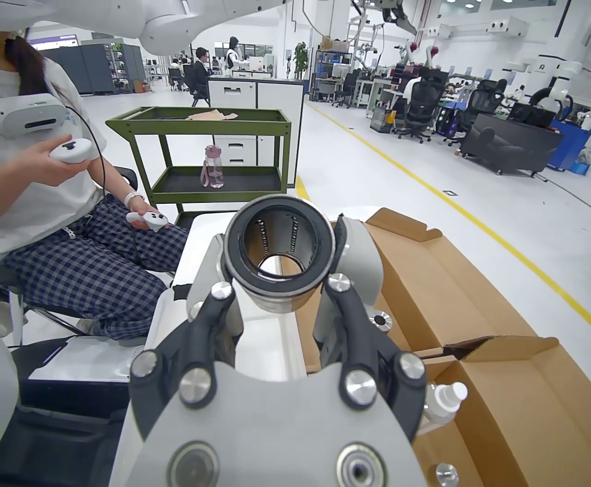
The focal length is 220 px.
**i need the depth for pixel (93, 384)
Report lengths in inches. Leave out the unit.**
20.0

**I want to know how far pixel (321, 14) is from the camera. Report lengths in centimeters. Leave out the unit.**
510.1

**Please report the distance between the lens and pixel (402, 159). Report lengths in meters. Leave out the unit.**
3.018

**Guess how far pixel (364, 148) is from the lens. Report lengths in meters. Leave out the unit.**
3.274

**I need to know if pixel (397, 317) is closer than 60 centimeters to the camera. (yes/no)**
Yes

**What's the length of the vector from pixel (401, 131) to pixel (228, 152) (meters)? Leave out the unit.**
3.649

